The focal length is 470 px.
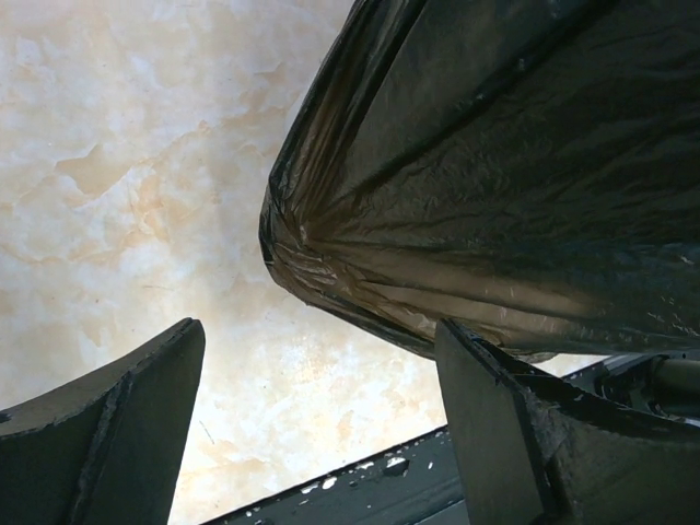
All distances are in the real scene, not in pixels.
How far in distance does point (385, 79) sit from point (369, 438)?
0.974 feet

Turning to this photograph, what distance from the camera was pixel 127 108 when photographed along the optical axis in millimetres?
299

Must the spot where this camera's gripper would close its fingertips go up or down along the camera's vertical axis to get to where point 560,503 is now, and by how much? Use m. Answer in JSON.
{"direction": "down", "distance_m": 0.017}

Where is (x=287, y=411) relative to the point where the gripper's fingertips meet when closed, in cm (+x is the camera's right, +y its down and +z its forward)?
(-3.7, 9.0, 19.6)

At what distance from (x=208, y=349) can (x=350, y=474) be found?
0.493 ft

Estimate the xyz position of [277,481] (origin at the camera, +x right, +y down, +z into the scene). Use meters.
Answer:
(-0.053, 0.159, 0.338)

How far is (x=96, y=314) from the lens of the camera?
285mm

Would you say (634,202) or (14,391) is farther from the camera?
(14,391)

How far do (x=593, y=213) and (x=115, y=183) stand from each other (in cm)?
27.3

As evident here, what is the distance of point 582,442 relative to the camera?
6.7 cm

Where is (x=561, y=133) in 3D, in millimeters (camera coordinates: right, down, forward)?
(55, -33, 126)

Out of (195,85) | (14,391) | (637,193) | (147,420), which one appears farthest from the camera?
(195,85)

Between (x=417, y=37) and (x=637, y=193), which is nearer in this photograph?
(x=637, y=193)

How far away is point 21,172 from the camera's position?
0.268 meters

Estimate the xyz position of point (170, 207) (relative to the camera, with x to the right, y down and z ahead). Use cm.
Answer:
(-12.1, -3.7, 30.9)

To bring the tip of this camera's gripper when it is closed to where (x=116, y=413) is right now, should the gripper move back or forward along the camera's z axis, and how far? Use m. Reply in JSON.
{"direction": "back", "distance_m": 0.068}

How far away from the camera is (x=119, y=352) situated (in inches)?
11.45

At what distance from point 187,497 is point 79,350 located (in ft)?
0.398

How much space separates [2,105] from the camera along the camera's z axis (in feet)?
0.868

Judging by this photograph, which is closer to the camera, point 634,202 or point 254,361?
point 634,202

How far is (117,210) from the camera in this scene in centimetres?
29.3

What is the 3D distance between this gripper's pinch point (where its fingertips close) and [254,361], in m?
0.201

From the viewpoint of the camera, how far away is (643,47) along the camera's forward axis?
0.345 ft

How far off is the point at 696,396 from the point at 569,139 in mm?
494

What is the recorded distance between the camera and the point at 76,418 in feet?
0.225

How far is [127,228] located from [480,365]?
0.260 metres

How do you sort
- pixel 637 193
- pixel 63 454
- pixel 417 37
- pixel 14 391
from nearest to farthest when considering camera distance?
1. pixel 63 454
2. pixel 637 193
3. pixel 417 37
4. pixel 14 391
